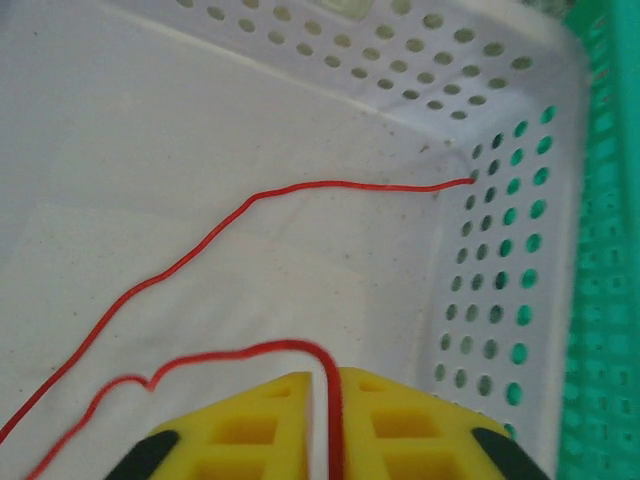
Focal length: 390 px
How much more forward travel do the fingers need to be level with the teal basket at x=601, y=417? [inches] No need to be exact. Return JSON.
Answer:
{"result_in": 1}
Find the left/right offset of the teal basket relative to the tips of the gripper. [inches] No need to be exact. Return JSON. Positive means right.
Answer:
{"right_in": 4}
